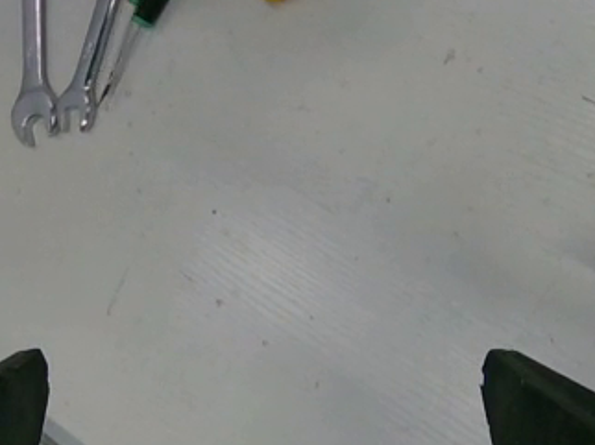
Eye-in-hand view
> In this picture, how far from the camera is pixel 139,200?
~384 millimeters
> Let me know the depth of pixel 479,172.
~316 millimeters
> Pixel 309,351 — depth?
~345 millimeters
> Estimate depth: pixel 259,257.
~356 millimeters
